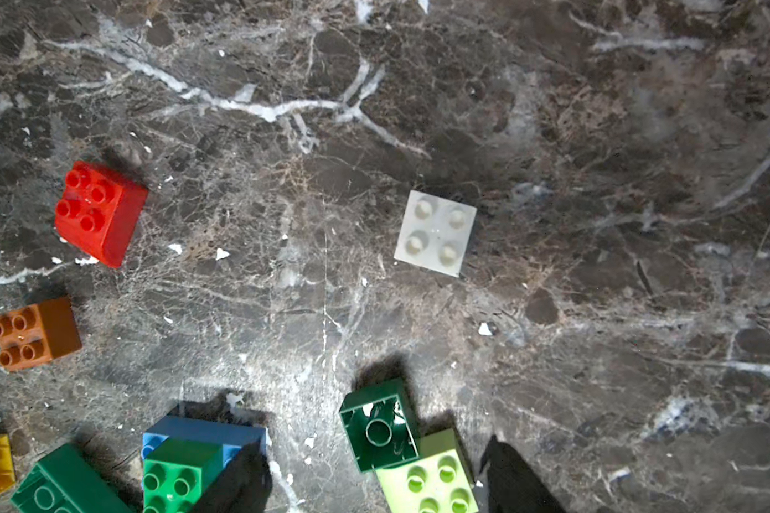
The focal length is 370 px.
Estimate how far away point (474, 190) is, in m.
0.191
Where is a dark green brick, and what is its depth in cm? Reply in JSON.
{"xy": [377, 425], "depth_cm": 19.0}
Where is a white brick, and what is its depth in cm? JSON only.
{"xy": [435, 232], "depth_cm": 17.4}
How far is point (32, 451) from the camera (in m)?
0.241
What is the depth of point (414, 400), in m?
0.202
